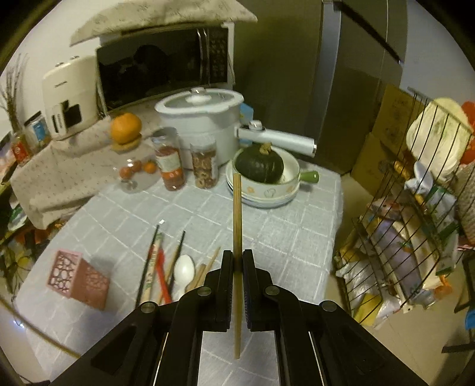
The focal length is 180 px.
Q1. the dark green squash broader than 2 inches
(Y/N)
A1. Y.

Q2. What's the camera's distance to the white spoon at pixel (x=183, y=271), in inches? Digits only.
A2. 11.6

